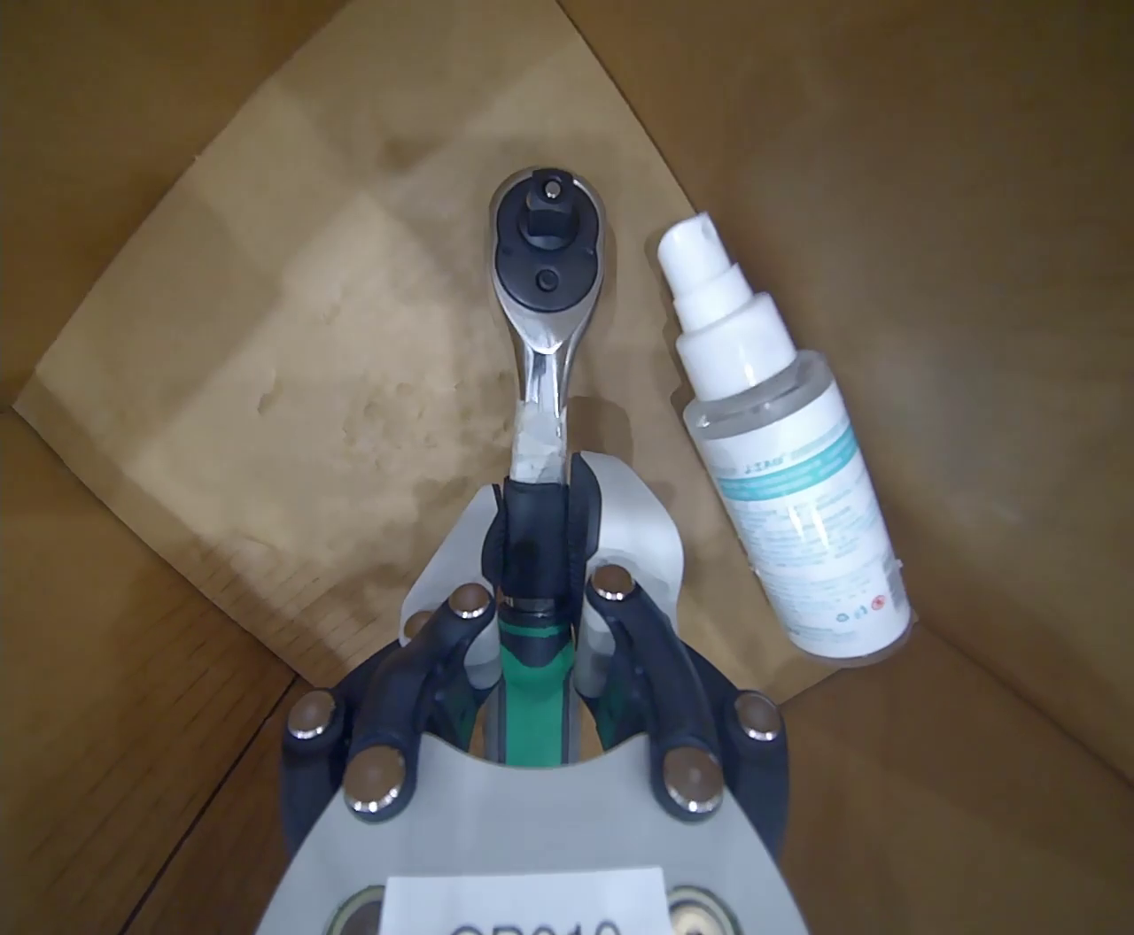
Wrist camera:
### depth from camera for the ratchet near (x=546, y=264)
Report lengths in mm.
~98 millimeters

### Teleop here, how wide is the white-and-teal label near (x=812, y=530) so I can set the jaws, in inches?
~1.5 inches

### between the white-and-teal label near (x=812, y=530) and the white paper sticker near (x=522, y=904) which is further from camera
the white-and-teal label

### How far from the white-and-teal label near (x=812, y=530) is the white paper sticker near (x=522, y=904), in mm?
~103 millimeters

